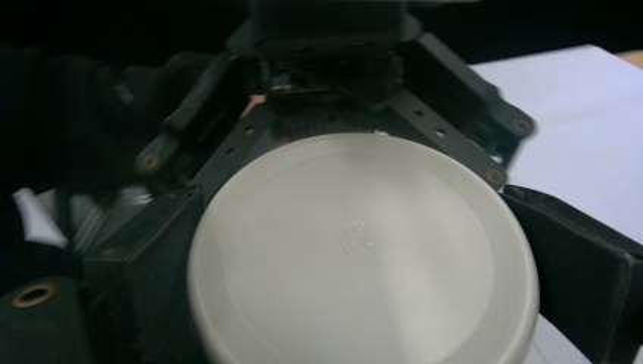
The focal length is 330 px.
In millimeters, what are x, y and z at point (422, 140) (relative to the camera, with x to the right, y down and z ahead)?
(36, -15, 116)

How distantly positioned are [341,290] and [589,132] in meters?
0.39

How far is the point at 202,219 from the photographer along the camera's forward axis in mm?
79

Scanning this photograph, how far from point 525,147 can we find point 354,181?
0.32 meters

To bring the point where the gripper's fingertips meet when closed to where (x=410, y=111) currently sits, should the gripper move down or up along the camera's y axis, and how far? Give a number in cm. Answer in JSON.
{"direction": "up", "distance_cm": 3.1}

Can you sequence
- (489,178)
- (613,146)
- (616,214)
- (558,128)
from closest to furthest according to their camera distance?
1. (489,178)
2. (616,214)
3. (613,146)
4. (558,128)

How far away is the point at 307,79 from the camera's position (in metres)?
0.12

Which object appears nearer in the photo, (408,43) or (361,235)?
(361,235)

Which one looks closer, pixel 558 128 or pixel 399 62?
pixel 399 62

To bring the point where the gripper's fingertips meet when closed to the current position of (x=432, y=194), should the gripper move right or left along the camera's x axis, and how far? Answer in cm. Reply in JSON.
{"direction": "right", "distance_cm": 1.9}

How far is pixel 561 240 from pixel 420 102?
6.3 cm

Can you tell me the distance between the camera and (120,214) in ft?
1.04

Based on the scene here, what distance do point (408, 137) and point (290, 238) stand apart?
6.4 centimetres

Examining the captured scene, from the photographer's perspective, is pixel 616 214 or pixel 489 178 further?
pixel 616 214

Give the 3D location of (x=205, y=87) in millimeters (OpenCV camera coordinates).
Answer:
(-41, -34, 117)

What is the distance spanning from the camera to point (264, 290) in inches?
2.71

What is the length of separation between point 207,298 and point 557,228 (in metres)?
0.08

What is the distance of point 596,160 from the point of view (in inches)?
12.13

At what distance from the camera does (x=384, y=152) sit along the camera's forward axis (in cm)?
8.9

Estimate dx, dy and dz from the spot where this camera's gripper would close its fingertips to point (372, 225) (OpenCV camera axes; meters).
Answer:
(0.003, 0.004, -0.035)

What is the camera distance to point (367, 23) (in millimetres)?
84

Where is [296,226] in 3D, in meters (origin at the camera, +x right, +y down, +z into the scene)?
(-0.006, 0.011, 0.077)

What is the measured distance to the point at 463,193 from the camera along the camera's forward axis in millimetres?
81

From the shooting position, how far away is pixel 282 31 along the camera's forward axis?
0.09 metres

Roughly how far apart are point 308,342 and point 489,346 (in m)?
0.03

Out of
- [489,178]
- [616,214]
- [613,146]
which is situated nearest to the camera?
[489,178]

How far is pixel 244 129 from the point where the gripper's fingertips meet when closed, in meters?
0.04
